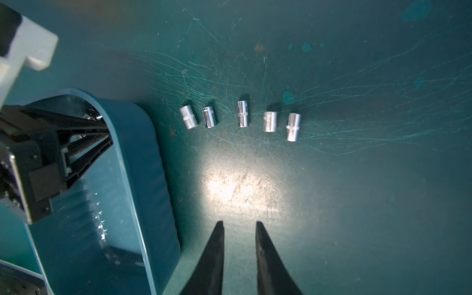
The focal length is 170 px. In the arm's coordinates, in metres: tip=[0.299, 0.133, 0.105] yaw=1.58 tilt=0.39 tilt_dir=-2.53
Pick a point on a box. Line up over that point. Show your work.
Box: pixel (143, 153)
Spot straight below the gripper: (254, 178)
Error right in the image ≈ -0.113 m
Error up in the image ≈ 0.029 m
Image right, in the arm's axes = (cos(yaw), sin(yaw)) = (cos(1.58), sin(1.58)) = (-0.009, 1.000)
Image up, in the arm's axes = (-sin(yaw), cos(yaw)) = (-1.000, -0.009)
Move = error right × image right + error up × image up = -0.113 × (-0.009, 1.000) + 0.029 × (-1.000, -0.009) = (-0.028, -0.113) m
New position = tip + move = (0.299, 0.133) + (-0.028, -0.113) = (0.271, 0.020) m
Length of the move = √((-0.028)² + (-0.113)²) = 0.116 m
Lined up before the move (within 0.02 m)? 0.116 ≥ 0.02, so no
